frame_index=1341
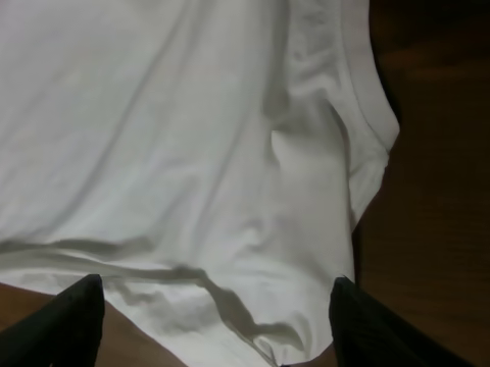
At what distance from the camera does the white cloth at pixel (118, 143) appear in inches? 9.9 inches
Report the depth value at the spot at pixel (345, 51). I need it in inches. 8.2 inches
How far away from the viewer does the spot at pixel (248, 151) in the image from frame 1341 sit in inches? 9.3 inches
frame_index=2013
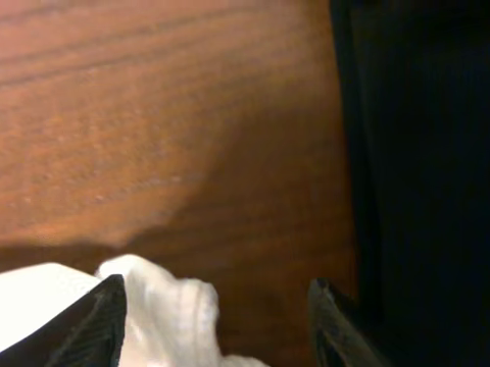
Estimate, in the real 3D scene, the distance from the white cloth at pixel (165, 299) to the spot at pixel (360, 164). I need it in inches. 2.9 inches
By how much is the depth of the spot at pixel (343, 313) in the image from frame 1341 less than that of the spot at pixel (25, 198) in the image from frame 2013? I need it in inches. 1.4 inches
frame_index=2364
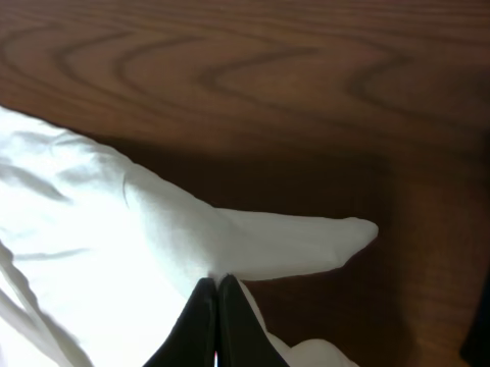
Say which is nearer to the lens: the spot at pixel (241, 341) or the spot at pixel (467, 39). The spot at pixel (241, 341)
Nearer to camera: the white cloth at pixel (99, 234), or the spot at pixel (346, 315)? The spot at pixel (346, 315)
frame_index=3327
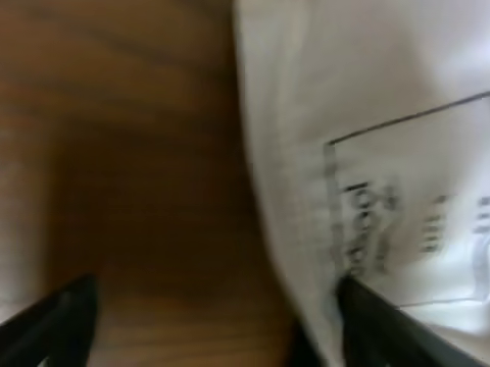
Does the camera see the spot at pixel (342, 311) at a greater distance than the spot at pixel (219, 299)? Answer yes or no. No
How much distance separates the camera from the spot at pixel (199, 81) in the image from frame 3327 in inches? 4.3 inches
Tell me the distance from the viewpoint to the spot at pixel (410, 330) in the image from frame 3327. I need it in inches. 2.7 inches
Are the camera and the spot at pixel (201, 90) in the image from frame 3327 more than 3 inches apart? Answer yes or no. Yes
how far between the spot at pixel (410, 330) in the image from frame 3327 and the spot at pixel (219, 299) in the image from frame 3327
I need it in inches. 2.6 inches
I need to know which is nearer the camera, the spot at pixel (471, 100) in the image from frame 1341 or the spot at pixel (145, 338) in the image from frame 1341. The spot at pixel (471, 100) in the image from frame 1341
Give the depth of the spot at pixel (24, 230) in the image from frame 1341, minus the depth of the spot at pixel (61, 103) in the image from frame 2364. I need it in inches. -2.6 inches
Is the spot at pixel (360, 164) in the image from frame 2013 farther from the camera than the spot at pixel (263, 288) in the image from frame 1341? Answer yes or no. No
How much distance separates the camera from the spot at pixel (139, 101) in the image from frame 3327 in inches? 4.0 inches
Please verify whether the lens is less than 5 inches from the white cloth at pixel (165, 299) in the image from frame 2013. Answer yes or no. Yes
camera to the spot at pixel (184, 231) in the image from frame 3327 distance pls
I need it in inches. 4.3 inches
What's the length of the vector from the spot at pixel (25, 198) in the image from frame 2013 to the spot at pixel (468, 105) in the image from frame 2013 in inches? 6.1 inches
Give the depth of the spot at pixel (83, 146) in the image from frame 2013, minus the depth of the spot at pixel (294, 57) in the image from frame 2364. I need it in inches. -6.7 inches
